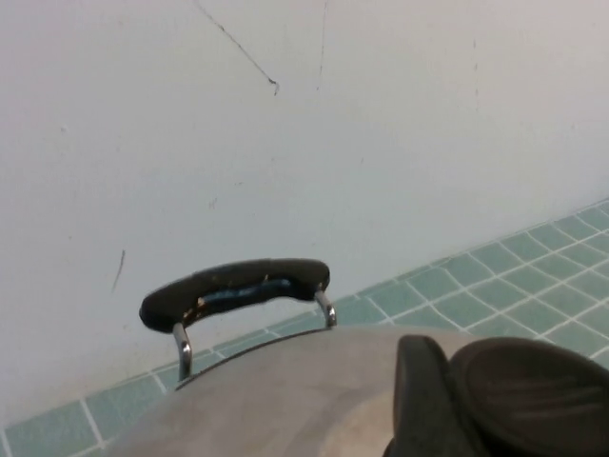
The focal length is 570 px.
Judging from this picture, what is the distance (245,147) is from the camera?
37.0 centimetres

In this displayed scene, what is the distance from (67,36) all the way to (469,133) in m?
0.326

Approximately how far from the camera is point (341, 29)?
368mm

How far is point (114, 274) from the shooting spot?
358mm

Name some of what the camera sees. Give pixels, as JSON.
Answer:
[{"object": "knob", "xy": [538, 389]}]

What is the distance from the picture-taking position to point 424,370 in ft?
0.313

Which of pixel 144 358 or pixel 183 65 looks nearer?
pixel 183 65

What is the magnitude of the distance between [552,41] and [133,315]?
0.400m

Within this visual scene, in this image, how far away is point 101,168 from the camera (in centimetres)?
32.4

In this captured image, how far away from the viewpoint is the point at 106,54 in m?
0.298

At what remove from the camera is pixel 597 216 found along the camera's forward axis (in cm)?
66.1

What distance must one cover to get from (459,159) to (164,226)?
0.264m

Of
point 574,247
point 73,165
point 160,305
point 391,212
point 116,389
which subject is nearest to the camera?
point 160,305

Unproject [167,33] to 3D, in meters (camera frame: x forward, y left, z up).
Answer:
(0.310, 0.071, 0.108)

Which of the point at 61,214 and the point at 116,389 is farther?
the point at 116,389

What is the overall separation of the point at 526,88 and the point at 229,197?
11.25 inches

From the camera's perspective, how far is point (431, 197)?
1.634 feet

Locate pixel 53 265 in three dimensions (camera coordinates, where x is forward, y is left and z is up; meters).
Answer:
(0.332, 0.142, -0.017)
